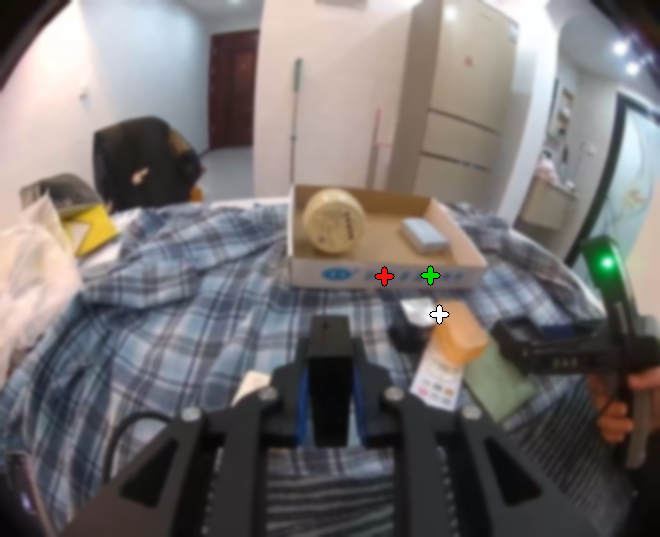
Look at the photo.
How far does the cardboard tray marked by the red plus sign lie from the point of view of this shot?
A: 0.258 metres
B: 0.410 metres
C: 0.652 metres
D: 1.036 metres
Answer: A: 0.258 metres
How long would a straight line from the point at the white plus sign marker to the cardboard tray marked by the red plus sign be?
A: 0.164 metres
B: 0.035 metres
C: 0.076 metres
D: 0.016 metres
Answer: C: 0.076 metres
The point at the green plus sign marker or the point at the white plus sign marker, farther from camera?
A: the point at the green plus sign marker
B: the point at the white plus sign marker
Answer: A: the point at the green plus sign marker
